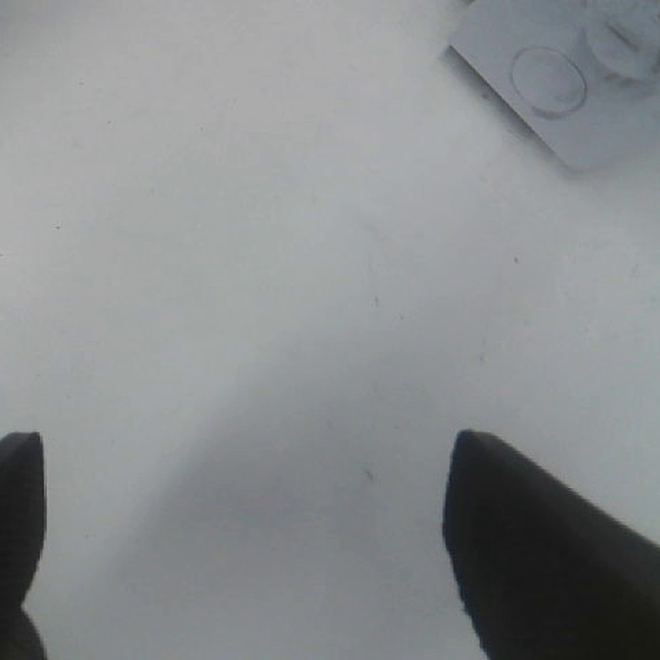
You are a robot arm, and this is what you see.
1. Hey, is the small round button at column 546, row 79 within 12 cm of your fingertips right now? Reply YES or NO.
NO
